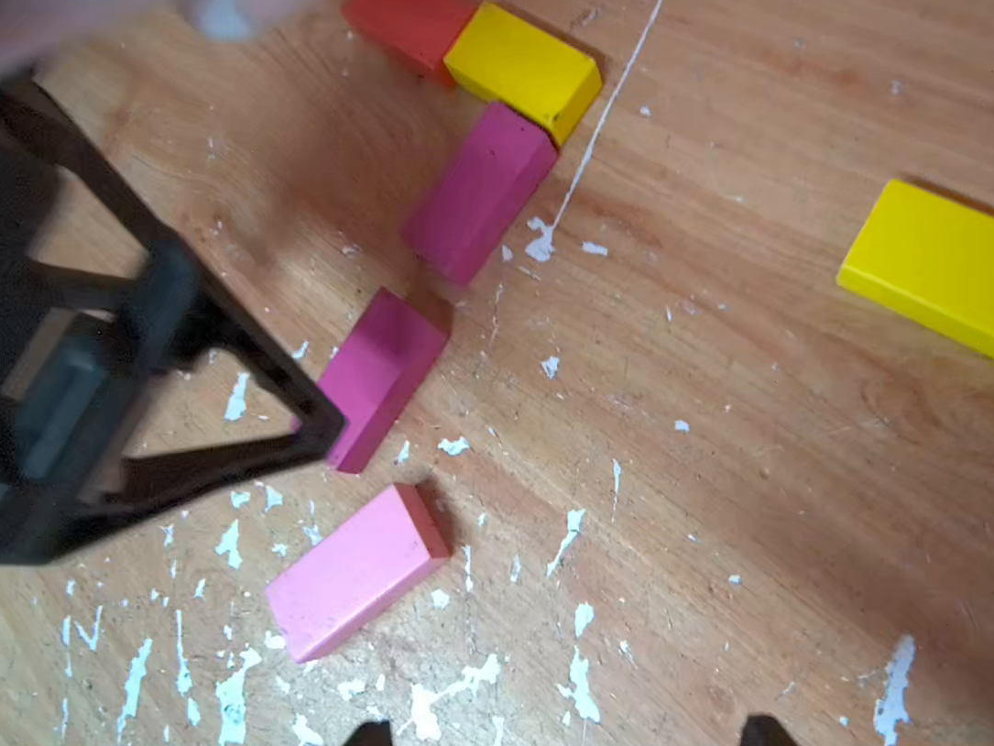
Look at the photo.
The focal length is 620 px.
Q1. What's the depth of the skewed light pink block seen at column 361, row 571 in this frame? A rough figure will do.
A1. Roughly 0.21 m from the viewpoint.

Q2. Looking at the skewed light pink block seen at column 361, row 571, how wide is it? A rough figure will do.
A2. About 0.03 m across.

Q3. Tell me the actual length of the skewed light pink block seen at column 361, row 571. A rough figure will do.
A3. 0.07 m.

